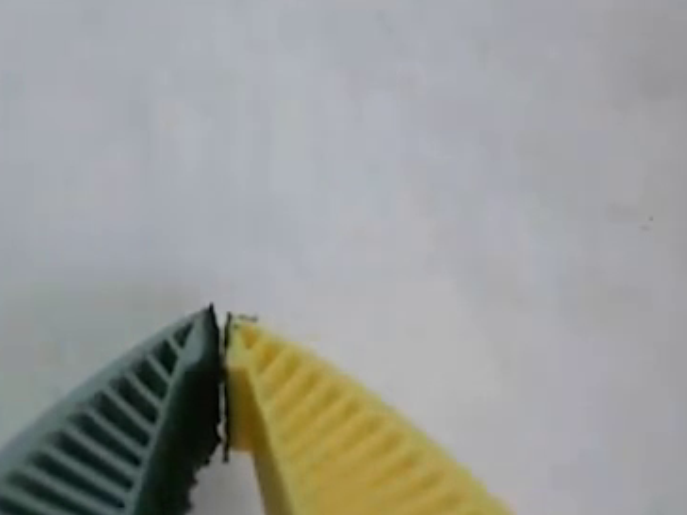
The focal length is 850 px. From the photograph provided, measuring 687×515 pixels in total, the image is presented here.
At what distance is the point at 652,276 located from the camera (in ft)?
0.490

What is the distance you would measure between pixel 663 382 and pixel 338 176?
6.4 centimetres

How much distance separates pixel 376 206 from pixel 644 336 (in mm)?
49

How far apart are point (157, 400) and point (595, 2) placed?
103 mm

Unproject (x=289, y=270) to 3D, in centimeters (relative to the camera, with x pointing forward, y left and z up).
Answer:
(15.0, 0.9, -0.2)

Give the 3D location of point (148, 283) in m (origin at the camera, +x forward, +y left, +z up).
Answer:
(0.150, 0.035, -0.005)

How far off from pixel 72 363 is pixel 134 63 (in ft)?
0.181

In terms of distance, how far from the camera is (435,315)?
0.149 metres

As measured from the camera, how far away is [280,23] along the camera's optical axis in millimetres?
153

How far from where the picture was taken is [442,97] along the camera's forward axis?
5.96 inches

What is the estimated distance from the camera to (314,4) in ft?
0.501

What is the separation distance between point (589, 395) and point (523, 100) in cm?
5.1

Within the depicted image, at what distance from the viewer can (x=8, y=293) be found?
15.0cm

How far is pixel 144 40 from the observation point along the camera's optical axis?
0.501 feet

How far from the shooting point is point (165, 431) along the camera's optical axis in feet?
0.339

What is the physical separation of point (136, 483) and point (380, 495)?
2.7cm

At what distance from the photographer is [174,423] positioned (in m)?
0.106

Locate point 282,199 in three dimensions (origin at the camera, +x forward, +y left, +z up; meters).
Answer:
(0.150, 0.011, 0.010)

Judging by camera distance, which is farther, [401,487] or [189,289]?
[189,289]

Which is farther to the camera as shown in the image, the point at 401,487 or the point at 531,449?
the point at 531,449

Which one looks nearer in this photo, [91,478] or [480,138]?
[91,478]
